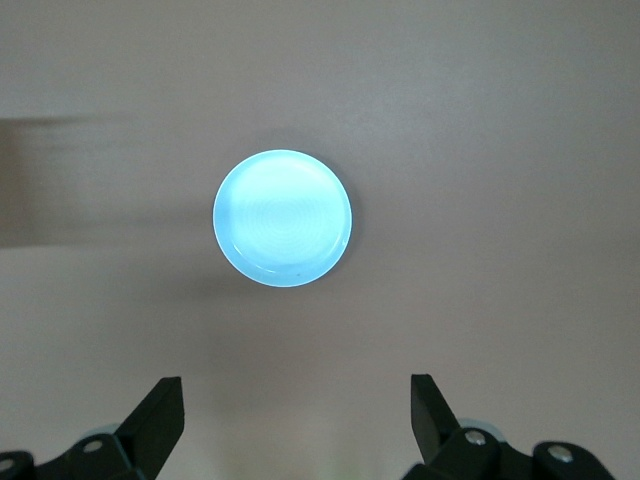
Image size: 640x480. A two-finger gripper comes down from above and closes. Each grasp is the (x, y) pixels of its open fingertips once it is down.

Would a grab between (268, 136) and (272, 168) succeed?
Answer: Yes

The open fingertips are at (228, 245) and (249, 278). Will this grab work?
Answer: No

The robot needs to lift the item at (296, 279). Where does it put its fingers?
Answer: [[291, 260], [301, 295]]

